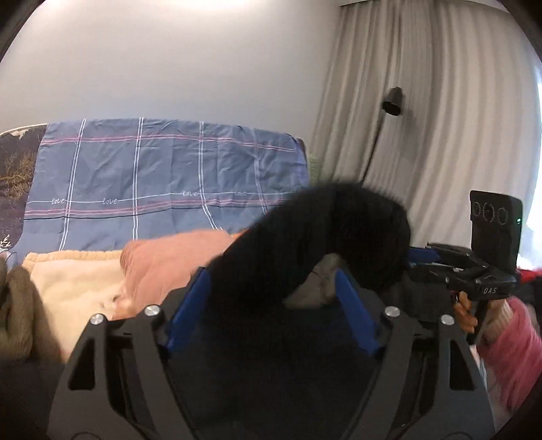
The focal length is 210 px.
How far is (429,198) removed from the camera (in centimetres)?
102.0

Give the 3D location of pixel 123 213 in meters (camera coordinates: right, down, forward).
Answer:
(-0.566, -0.013, 0.662)

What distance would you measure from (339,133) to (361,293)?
5.371ft

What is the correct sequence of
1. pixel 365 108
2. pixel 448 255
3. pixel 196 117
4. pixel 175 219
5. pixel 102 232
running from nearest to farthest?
pixel 448 255, pixel 102 232, pixel 175 219, pixel 196 117, pixel 365 108

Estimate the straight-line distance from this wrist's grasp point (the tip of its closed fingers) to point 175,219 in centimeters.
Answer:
75.4

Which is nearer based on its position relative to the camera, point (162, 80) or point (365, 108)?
point (162, 80)

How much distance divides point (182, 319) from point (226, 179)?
96.6 cm

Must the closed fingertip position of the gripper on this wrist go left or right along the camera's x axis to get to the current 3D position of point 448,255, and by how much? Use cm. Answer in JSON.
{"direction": "right", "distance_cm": 19.7}

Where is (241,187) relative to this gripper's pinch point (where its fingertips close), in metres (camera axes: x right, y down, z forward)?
(-0.150, -0.180, 0.901)

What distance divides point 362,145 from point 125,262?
152.8cm

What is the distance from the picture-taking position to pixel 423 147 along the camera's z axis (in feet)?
3.242

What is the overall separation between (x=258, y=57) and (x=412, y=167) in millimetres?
1179

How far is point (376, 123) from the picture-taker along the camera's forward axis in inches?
48.72

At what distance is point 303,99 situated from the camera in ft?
4.377

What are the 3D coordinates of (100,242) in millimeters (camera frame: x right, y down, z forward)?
(-610, 90, 566)

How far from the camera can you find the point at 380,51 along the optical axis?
3.345ft

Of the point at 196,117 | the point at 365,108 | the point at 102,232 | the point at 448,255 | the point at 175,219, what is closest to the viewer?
the point at 448,255

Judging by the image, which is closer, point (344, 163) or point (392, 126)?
point (392, 126)

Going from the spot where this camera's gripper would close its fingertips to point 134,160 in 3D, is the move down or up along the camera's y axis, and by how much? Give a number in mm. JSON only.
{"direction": "up", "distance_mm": 272}

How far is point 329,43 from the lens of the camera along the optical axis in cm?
126.3

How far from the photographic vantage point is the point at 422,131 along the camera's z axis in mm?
963

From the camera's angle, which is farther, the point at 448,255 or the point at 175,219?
the point at 175,219

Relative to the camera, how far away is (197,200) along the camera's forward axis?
0.877 m

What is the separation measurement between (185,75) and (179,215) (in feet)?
2.412

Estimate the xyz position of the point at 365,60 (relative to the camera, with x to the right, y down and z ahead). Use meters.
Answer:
(0.710, -1.182, 1.139)

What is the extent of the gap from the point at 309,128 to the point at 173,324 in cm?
159.6

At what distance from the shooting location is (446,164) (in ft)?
2.900
